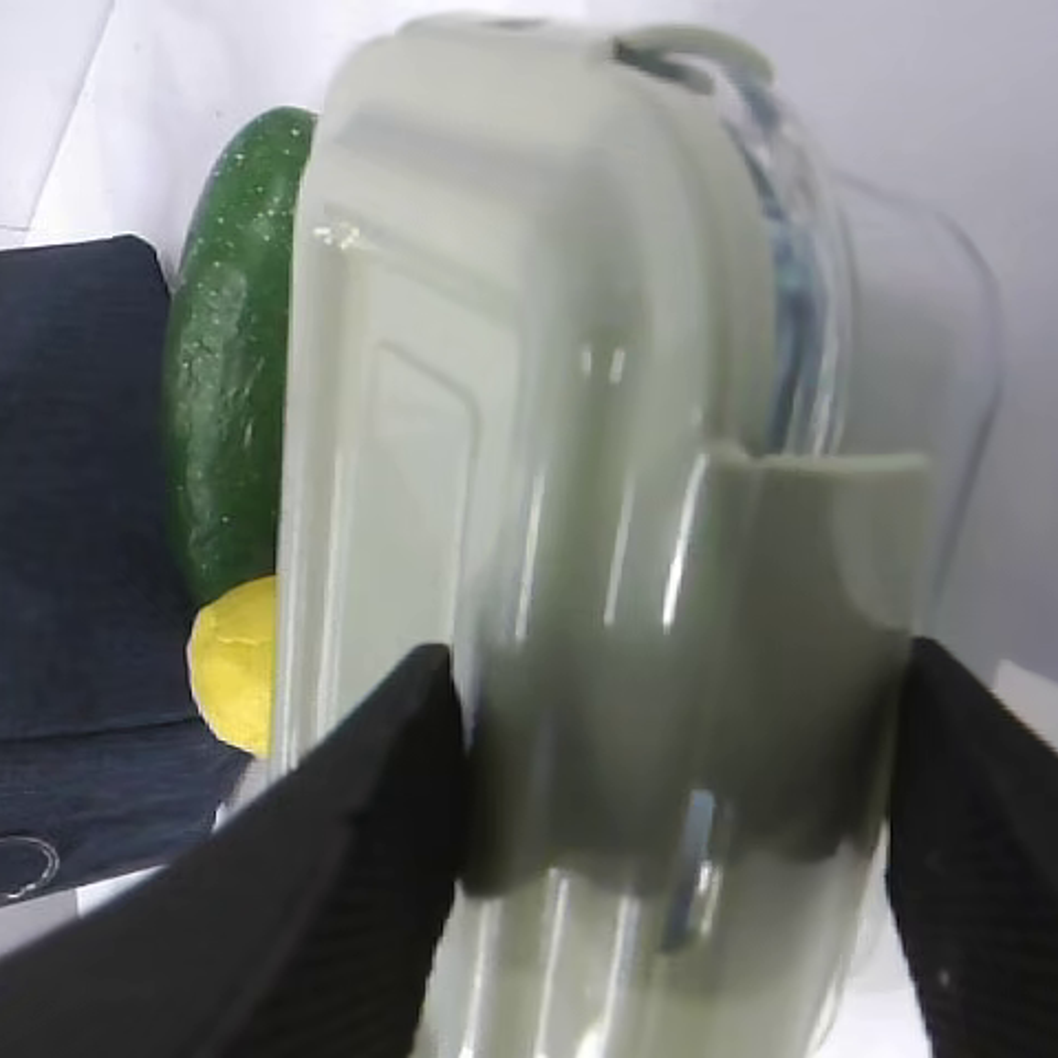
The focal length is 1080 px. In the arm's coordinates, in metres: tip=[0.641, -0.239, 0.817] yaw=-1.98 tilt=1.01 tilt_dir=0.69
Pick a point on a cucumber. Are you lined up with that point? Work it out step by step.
Cucumber: at (228, 320)
Spot straight below the gripper: (670, 715)
Offset right in the image ~ -0.195 m
Offset up in the image ~ 0.063 m
Image right, in the arm's axes = (cos(yaw), sin(yaw)) = (cos(-1.98), sin(-1.98)) = (-0.398, -0.917)
Image up, in the arm's axes = (-sin(yaw), cos(yaw)) = (0.917, -0.398)
Move = offset right * image right + offset up * image up = -0.195 * (-0.398, -0.917) + 0.063 * (0.917, -0.398) = (0.135, 0.154) m
Target = tip + move = (0.641, -0.239) + (0.135, 0.154) = (0.776, -0.085) m
Length of the move = sqrt(0.135**2 + 0.154**2) = 0.205 m
Lined up (within 0.02 m)? 0.205 >= 0.02, so no
